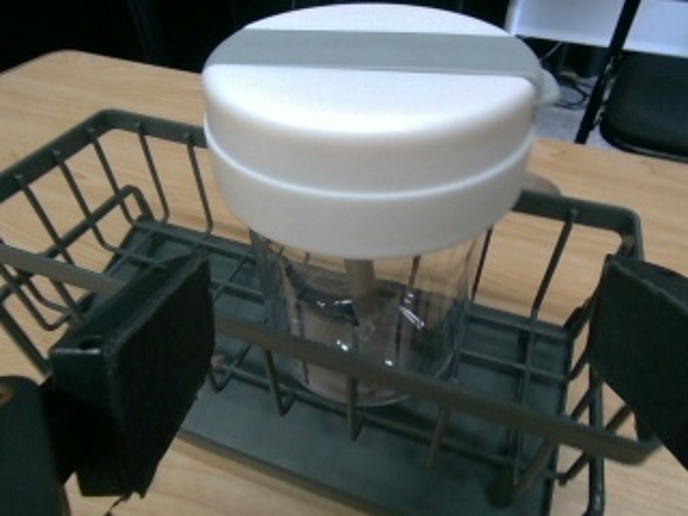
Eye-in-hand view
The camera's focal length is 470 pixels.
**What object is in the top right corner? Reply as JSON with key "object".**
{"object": "chair"}

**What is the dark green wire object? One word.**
Basket

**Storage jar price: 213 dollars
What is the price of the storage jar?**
The storage jar costs 213 dollars.

**What's farther from the viewpoint: the surface at 250,446 or the white lid seen at 368,110?**
the surface at 250,446

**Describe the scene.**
A clear container with a white top and a grey strip across it stands in a dark green wire basket on a light wooden table. Two black gripper fingers reach in from the left and right sides. Part of a black chair is visible in the background.

